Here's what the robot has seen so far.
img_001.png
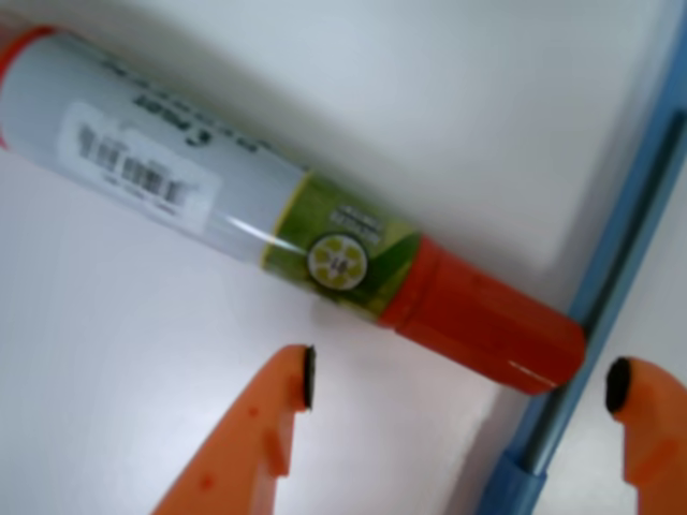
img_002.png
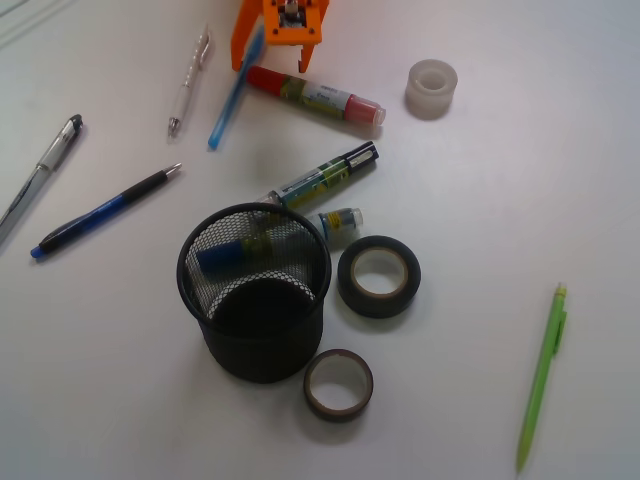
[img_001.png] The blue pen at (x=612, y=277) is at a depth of 7.3 centimeters.
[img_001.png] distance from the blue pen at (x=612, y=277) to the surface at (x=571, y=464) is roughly 4.5 centimeters
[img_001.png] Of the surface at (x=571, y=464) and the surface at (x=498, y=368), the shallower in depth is the surface at (x=498, y=368).
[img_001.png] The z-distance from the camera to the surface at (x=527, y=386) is 6.5 centimeters.
